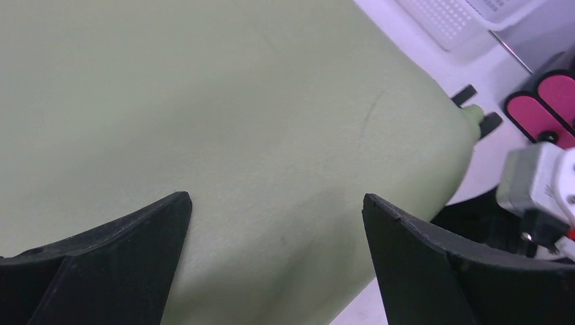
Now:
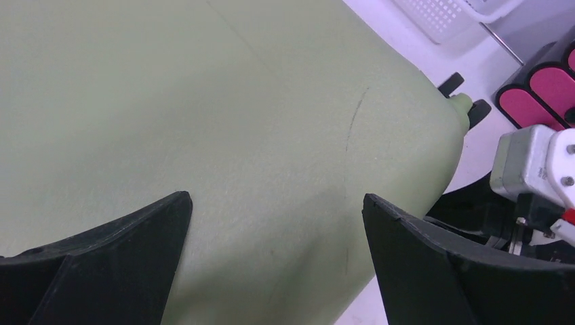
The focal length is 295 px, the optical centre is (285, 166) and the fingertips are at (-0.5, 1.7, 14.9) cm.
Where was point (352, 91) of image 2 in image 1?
[366, 93]
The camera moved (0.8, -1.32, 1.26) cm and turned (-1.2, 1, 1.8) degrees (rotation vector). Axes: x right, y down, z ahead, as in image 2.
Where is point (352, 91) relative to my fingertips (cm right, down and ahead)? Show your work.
Match in image 1: (366, 93)
Lens distortion: too large to triangulate
Estimated depth ≈ 21.7 cm
Right of the camera = (x - centre x) * depth / focal length = (352 - 285) * 21.7 / 295 = 4.9 cm
Down from the camera = (y - centre y) * depth / focal length = (91 - 166) * 21.7 / 295 = -5.5 cm
From the fingertips = (right, down, depth) - fingertips = (4.9, -5.5, 21.7) - (-0.5, 1.7, 14.9) = (5.4, -7.2, 6.8) cm
Between the fingers? no
